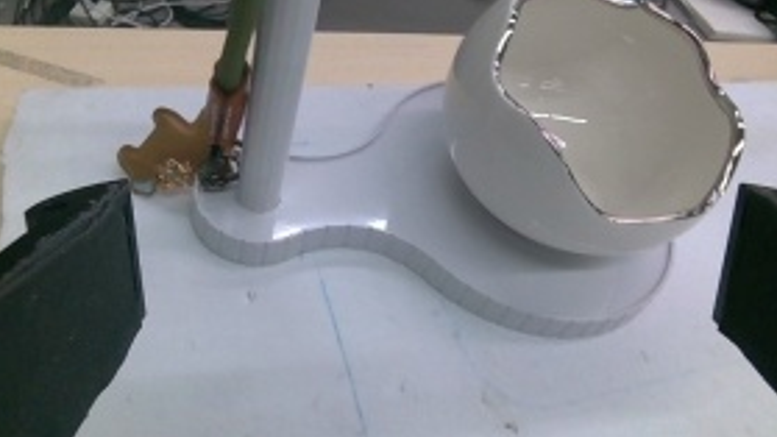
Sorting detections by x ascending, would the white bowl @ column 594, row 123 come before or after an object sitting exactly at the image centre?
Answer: after
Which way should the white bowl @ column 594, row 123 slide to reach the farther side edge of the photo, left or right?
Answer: left
